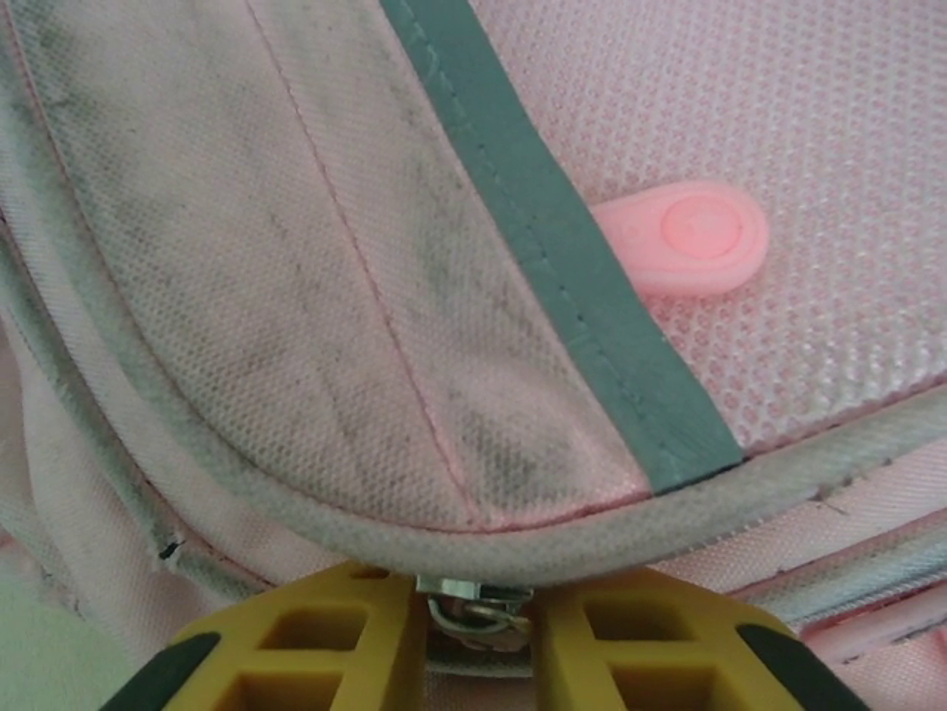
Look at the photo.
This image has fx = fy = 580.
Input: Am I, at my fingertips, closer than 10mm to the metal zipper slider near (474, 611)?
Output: No
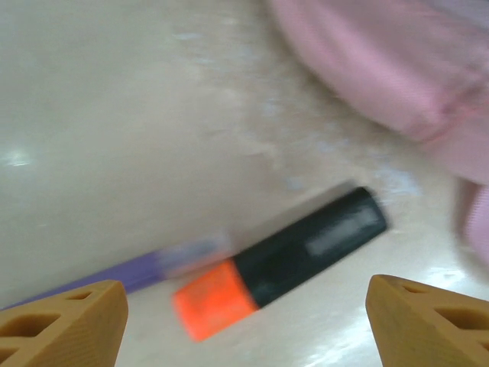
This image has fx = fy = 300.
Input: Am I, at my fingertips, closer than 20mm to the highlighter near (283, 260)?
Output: No
